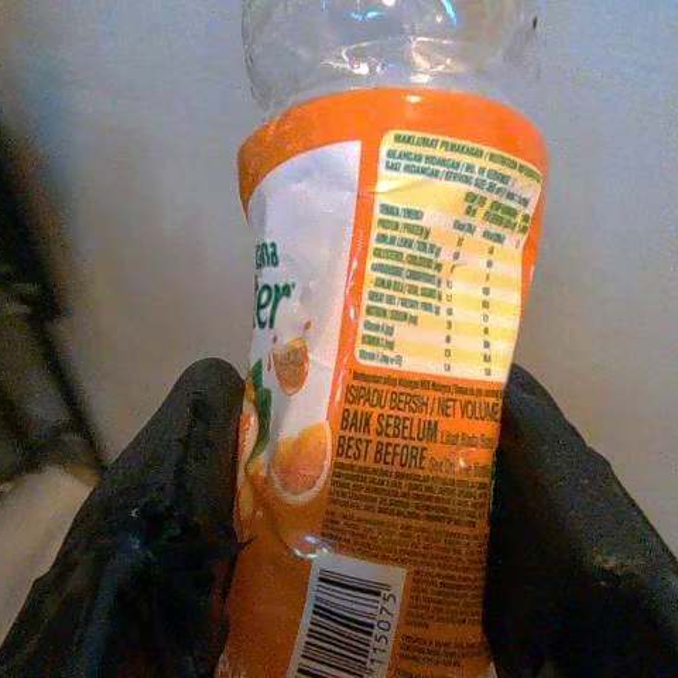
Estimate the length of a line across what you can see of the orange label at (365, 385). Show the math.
Real span ≈ 3.3 cm
Edge pixels: (247, 380), (501, 391)
Span in pixels = √((501 - 247)² + (391 - 380)²) = 254 px
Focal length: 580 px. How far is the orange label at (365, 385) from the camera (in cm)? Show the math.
Depth = focal length × real span / span in pixels = 580 × 3.3 / 254 = 7.5 cm
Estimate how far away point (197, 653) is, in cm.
6.5
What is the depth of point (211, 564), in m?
0.07
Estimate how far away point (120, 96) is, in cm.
37.1
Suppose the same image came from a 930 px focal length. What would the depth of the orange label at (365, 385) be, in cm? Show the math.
Depth = focal length × real span / span in pixels = 930 × 3.3 / 254 = 12.1 cm
